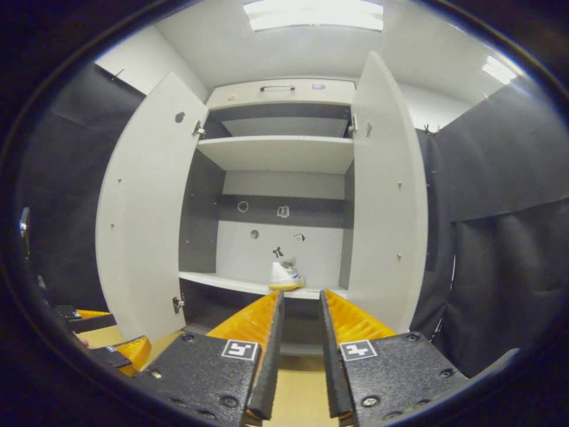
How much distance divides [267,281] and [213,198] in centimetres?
40.9

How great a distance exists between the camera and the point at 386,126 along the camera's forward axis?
0.24 m

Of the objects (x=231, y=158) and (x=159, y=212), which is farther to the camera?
(x=231, y=158)

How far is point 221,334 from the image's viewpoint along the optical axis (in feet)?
0.26

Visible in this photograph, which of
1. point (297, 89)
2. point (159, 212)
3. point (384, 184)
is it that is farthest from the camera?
point (297, 89)

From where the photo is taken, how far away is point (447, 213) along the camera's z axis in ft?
2.67

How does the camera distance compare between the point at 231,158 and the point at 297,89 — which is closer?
the point at 297,89

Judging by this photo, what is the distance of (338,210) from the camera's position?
680 millimetres

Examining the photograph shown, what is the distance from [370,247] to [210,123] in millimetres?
668

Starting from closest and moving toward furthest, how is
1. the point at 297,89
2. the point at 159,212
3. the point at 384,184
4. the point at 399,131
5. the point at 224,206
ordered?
the point at 399,131 → the point at 384,184 → the point at 159,212 → the point at 297,89 → the point at 224,206

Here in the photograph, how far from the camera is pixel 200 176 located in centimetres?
59.0

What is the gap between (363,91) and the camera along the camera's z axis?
340 millimetres

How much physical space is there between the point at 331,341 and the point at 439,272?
1154 mm

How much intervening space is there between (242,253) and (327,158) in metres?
0.50

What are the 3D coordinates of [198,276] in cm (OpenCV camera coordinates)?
(-26.0, 20.7, 49.4)

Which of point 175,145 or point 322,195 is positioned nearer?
point 175,145

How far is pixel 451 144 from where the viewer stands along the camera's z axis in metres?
0.77

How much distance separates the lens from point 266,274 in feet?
2.26

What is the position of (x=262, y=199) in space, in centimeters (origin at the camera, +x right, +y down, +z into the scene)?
(-8.7, -6.2, 73.5)

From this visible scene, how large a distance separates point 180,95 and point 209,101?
18.6 cm

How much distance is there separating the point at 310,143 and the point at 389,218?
35.6cm

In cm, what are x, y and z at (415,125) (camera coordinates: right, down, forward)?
(94.8, -75.5, 100.3)

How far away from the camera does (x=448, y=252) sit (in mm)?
773
